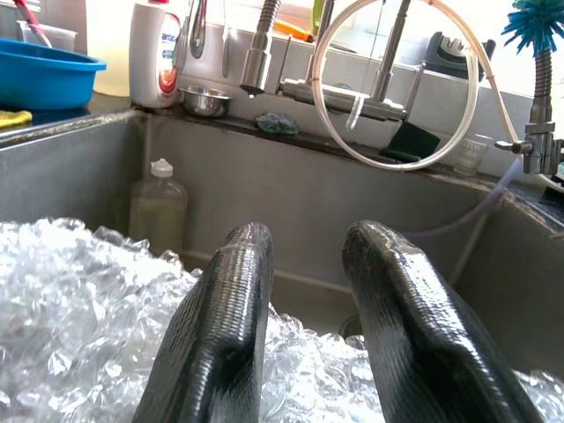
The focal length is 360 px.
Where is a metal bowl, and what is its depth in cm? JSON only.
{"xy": [203, 101], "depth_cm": 52.0}
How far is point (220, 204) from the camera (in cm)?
56.9
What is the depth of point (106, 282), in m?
0.13
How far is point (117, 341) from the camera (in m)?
0.12
